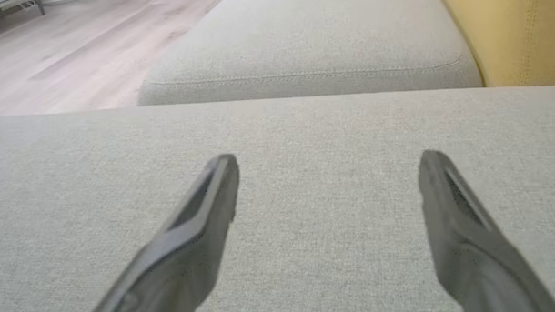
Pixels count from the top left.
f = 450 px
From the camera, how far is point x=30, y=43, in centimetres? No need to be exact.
247 centimetres
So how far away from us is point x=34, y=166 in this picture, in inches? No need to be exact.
18 inches
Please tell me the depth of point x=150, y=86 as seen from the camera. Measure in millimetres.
745 millimetres
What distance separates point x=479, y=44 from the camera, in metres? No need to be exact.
0.69 metres
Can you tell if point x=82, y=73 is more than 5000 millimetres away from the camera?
no
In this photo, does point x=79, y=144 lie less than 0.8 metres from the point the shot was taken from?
yes
